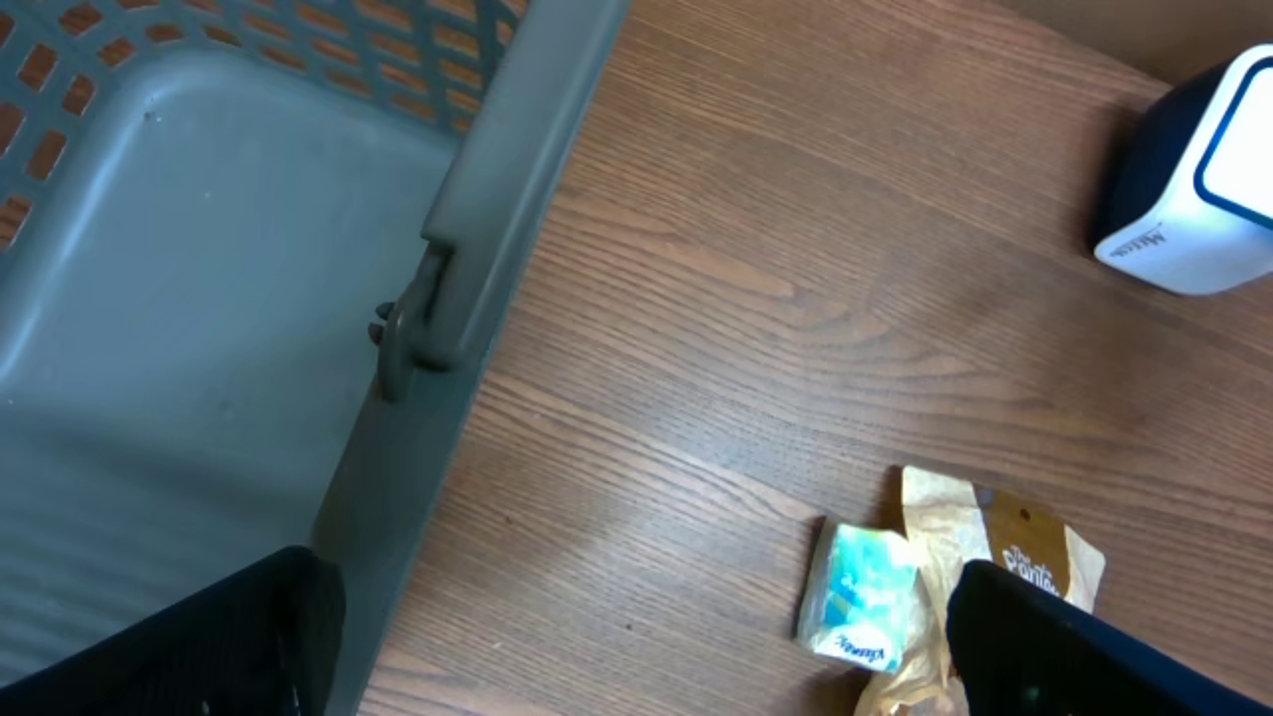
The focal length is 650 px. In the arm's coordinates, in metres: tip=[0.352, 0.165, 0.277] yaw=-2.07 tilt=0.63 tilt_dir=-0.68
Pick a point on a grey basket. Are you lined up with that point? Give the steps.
Grey basket: pixel (245, 138)
Spot straight below the gripper: (574, 495)
Gap right in the image ≈ -0.184 m
Gap up in the image ≈ 0.190 m
Image right, in the arm's axes = (cos(yaw), sin(yaw)) = (cos(-2.07), sin(-2.07)) = (-0.479, -0.878)
Image up, in the arm's axes = (-sin(yaw), cos(yaw)) = (0.878, -0.479)
Move = gap right · image right + gap up · image up = -0.184 · (-0.479, -0.878) + 0.190 · (0.878, -0.479) = (0.255, 0.071) m
Goal = tip + move = (0.352, 0.165) + (0.255, 0.071) = (0.607, 0.236) m
Length of the move = √(0.255² + 0.071²) = 0.265 m
Lined up (within 0.02 m)? 0.265 ≥ 0.02, so no
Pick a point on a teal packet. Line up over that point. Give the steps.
Teal packet: pixel (856, 609)
Spot straight below the gripper: (574, 495)
Gap right in the image ≈ 0.153 m
Gap up in the image ≈ -0.060 m
Image right, in the arm's axes = (cos(yaw), sin(yaw)) = (cos(-2.07), sin(-2.07)) = (-0.479, -0.878)
Image up, in the arm's axes = (-sin(yaw), cos(yaw)) = (0.878, -0.479)
Move = gap right · image right + gap up · image up = 0.153 · (-0.479, -0.878) + (-0.060) · (0.878, -0.479) = (-0.126, -0.106) m
Goal = tip + move = (0.352, 0.165) + (-0.126, -0.106) = (0.226, 0.059) m
Length of the move = √((-0.126)² + (-0.106)²) = 0.165 m
Lined up already (within 0.02 m)? 0.165 ≥ 0.02, so no
